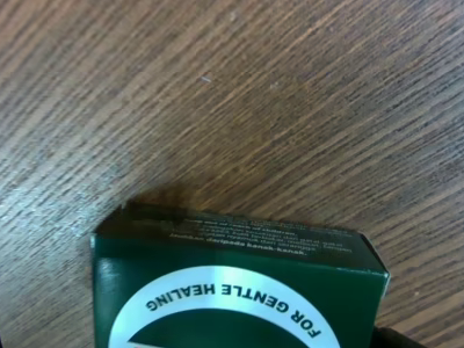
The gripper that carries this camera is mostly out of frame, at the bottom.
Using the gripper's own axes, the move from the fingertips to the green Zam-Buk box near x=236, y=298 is 1 cm right, 2 cm up and 1 cm back.
